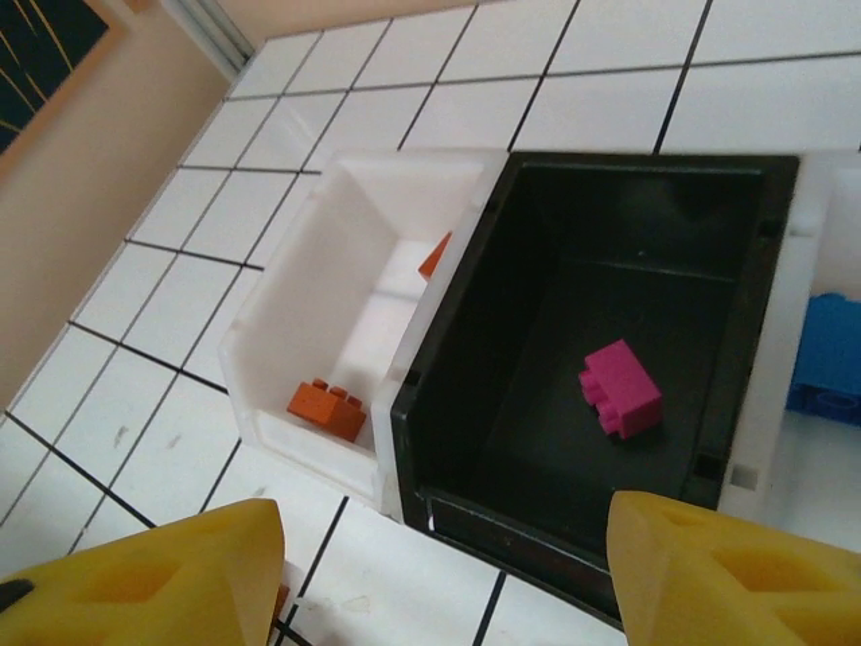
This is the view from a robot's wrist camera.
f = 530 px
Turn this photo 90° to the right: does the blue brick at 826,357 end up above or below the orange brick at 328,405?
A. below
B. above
A.

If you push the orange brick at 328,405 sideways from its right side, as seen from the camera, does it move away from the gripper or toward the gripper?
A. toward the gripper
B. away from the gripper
B.

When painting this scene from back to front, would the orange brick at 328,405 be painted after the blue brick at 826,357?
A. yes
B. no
B.

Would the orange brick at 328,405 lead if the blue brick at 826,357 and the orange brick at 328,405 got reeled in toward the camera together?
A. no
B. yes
A.

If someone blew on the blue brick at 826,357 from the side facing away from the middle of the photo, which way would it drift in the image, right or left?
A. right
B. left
B.

